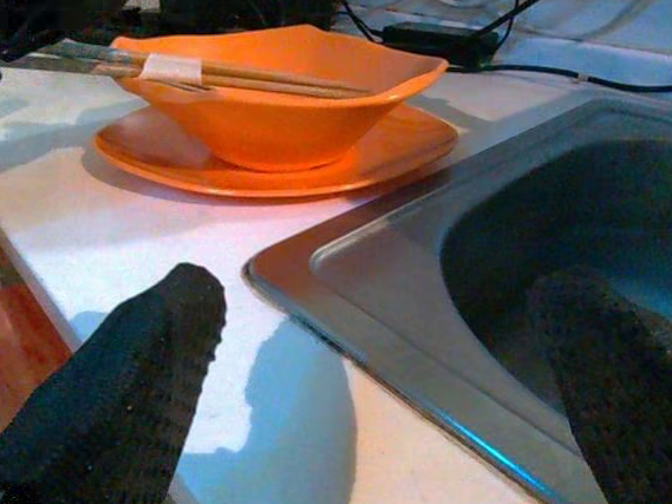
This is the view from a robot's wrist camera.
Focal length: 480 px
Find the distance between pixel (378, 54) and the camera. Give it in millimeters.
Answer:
326 mm
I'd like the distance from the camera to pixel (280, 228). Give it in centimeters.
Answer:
24.5 cm
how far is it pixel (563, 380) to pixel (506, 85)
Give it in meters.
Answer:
0.463 m
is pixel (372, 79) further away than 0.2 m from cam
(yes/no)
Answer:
yes
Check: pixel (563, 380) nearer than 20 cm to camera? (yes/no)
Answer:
yes
